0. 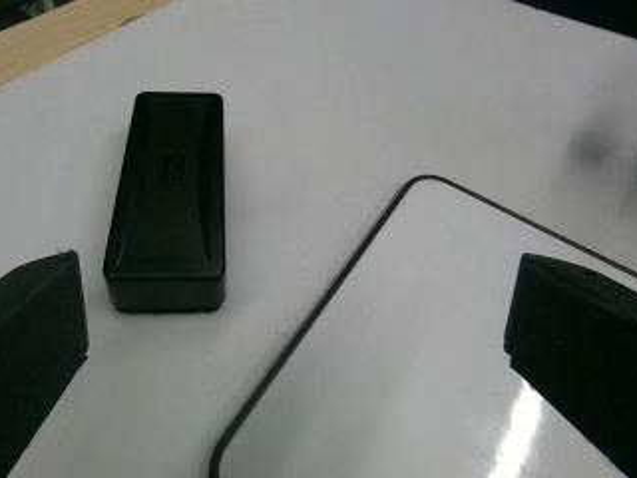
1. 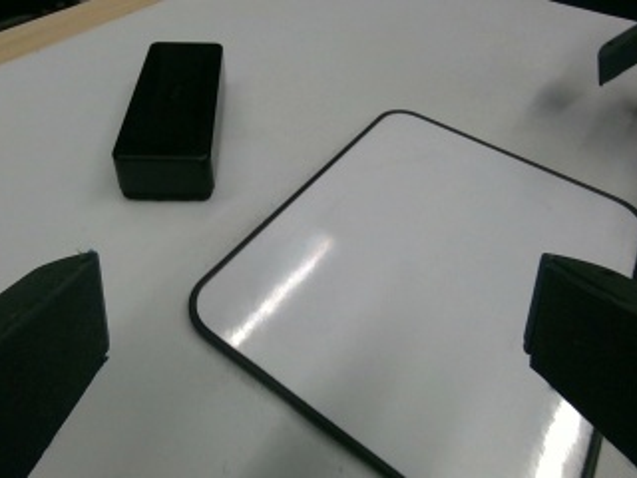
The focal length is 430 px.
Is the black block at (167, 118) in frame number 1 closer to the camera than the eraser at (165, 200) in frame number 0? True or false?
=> false
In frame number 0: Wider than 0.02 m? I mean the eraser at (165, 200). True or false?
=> true
